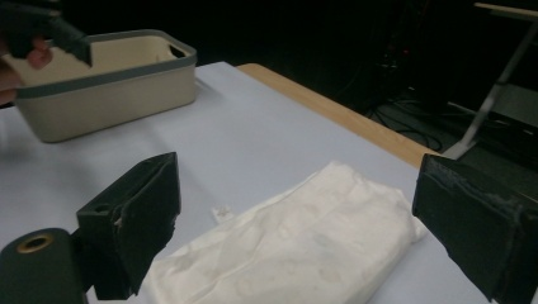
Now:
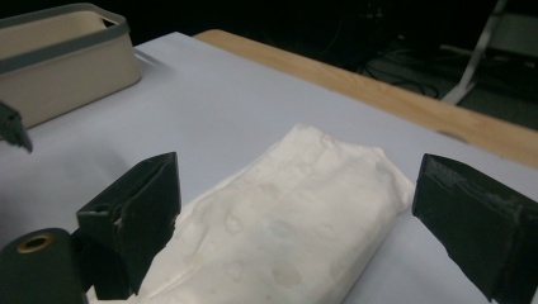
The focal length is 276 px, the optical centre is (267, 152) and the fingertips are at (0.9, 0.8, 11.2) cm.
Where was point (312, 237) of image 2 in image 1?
[347, 249]
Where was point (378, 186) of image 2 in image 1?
[398, 219]
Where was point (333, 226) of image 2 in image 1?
[363, 243]
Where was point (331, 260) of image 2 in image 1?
[363, 267]
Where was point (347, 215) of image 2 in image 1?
[374, 237]
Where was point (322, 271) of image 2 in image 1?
[356, 275]
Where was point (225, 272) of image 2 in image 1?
[280, 266]
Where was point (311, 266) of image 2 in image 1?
[348, 270]
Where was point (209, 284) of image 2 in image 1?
[269, 273]
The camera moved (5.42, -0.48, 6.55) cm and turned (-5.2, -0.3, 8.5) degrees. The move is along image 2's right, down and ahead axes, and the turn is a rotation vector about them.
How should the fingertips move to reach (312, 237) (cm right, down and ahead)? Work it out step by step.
Match in image 1: (347, 249)
Lens distortion: small
Without the rotation = (347, 249) rotated by (5.2, 0.3, -8.5) degrees = (358, 209)
Disparity in x = 358 - 312 = 46 px
Pixels from centre = 358 - 267 = 91 px
Depth = (focal length * move right - pixels from centre * move ahead) / disparity = (276 * 5.42 - 91 * 6.55) / 46 = (1495.92 - 596.05) / 46 = 899.87 / 46 = 19.6 cm
Right of the camera = (x - centre x) * depth / focal length = (312 - 267) * 19.6 / 276 = 3.2 cm
Down from the camera = (y - centre y) * depth / focal length = (237 - 152) * 19.6 / 276 = 6.0 cm
Offset = (right, down, depth) - fingertips = (3.2, 6.0, 19.6) - (0.9, 0.8, 11.2) = (2.3, 5.2, 8.4) cm
Between the fingers? no
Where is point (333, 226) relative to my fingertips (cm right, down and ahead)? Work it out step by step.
Match in image 1: (363, 243)
Lens distortion: small
Without the rotation = (363, 243) rotated by (5.2, 0.3, -8.5) degrees = (373, 201)
Disparity in x = 373 - 333 = 40 px
Pixels from centre = 373 - 267 = 106 px
Depth = (focal length * move right - pixels from centre * move ahead) / disparity = (276 * 5.42 - 106 * 6.55) / 40 = (1495.92 - 694.3) / 40 = 801.62 / 40 = 20.0 cm
Right of the camera = (x - centre x) * depth / focal length = (333 - 267) * 20.0 / 276 = 4.8 cm
Down from the camera = (y - centre y) * depth / focal length = (226 - 152) * 20.0 / 276 = 5.4 cm
Offset = (right, down, depth) - fingertips = (4.8, 5.4, 20.0) - (0.9, 0.8, 11.2) = (3.9, 4.6, 8.8) cm
Between the fingers? no
